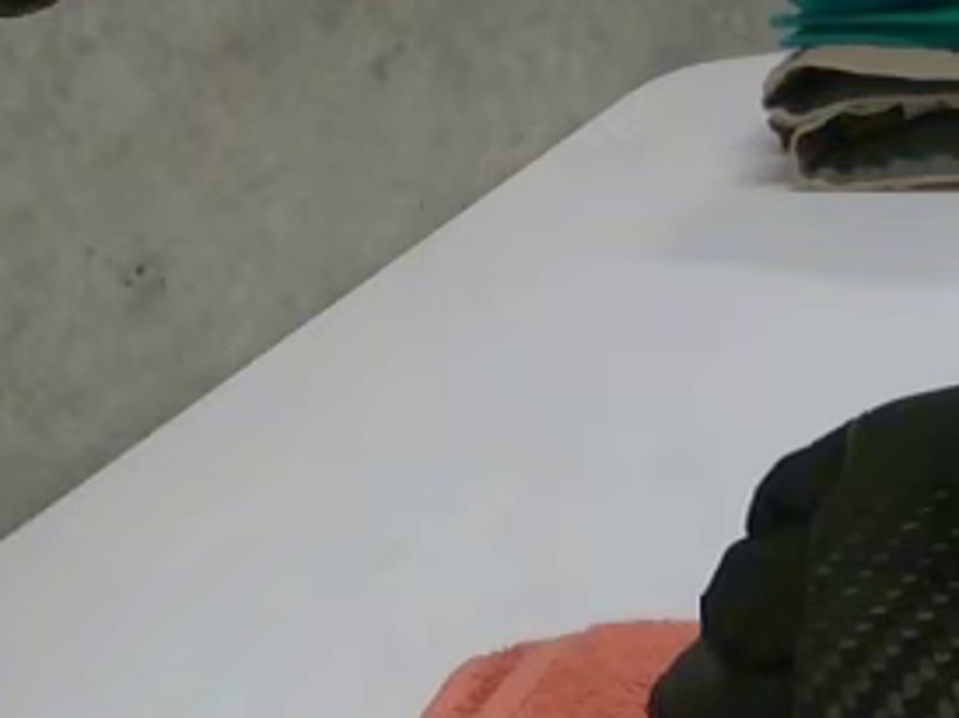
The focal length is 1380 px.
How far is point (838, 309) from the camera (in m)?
0.551
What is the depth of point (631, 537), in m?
0.458
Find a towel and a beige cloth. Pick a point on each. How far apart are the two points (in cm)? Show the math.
Towel: at (939, 29), depth ≈ 61.2 cm
Beige cloth: at (869, 117), depth ≈ 64.9 cm
Gap in the image plane ≈ 4.1 cm
Depth gap = 64.9 - 61.2 = 3.7 cm
Distance = √(gap in the image plane² + depth gap²) = √(4.1² + 3.7²) = 5.5 cm
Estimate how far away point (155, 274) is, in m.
0.731
